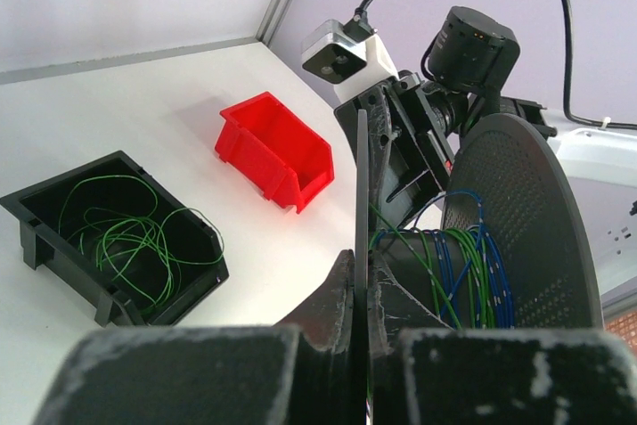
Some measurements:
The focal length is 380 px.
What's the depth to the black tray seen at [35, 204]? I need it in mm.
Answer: 354
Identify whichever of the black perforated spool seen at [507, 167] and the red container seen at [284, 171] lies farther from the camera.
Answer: red container
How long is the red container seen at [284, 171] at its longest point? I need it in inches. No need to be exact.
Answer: 7
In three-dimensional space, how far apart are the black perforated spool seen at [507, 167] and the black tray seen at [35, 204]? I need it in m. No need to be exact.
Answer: 0.42
